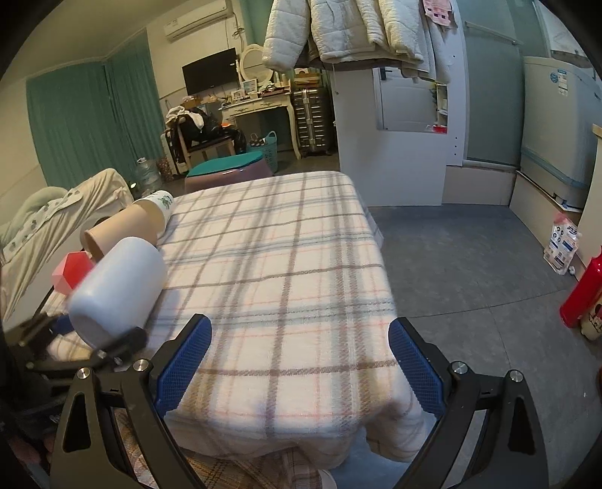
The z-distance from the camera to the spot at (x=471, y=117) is 847 mm.
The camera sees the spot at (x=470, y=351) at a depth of 533 mm.
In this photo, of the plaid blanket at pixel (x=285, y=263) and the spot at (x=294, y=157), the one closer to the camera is the plaid blanket at pixel (x=285, y=263).
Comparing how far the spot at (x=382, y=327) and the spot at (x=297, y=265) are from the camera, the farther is the spot at (x=297, y=265).
